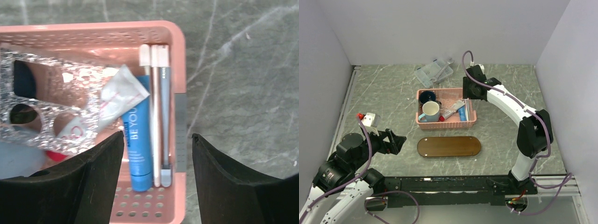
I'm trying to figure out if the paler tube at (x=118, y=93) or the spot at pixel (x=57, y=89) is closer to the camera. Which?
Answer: the paler tube at (x=118, y=93)
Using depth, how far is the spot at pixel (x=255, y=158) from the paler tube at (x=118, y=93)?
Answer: around 20.6 cm
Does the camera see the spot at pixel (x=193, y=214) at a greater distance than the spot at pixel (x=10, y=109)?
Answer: yes
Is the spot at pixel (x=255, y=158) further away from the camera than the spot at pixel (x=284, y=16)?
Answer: yes
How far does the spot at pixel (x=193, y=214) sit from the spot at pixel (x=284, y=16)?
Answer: around 29.9 cm
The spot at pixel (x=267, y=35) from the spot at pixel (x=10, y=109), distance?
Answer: around 30.7 cm
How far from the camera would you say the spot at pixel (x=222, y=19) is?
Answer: around 24.8 cm
